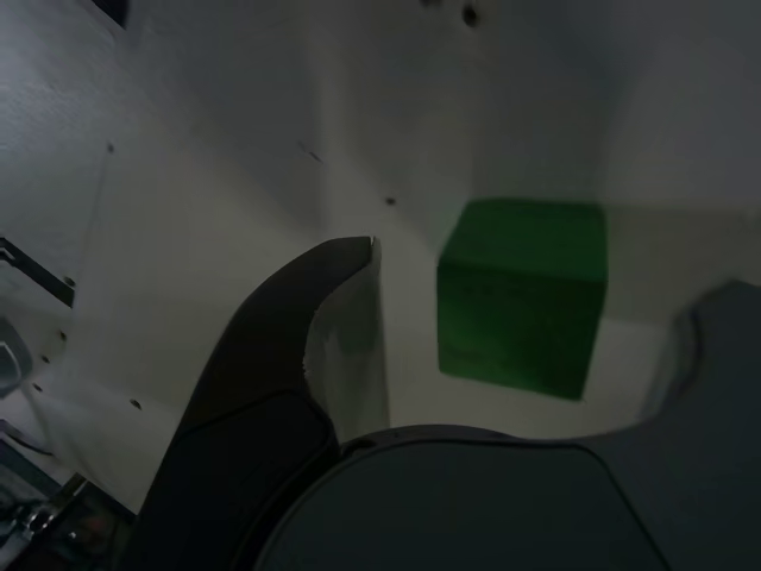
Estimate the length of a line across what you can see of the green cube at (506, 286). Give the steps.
Actual span ≈ 3.7 cm
Endpoints: (438, 273), (603, 306)
Span in pixels = sqrt((603 - 438)^2 + (306 - 273)^2) = 168 px
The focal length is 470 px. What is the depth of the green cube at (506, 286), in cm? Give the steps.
Depth = focal length * actual span / span in pixels = 470 * 3.7 / 168 = 10.4 cm
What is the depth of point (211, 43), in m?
0.149
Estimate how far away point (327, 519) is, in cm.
5.4
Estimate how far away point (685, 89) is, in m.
0.110
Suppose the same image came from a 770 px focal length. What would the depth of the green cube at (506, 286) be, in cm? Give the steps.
Depth = focal length * actual span / span in pixels = 770 * 3.7 / 168 = 17.0 cm
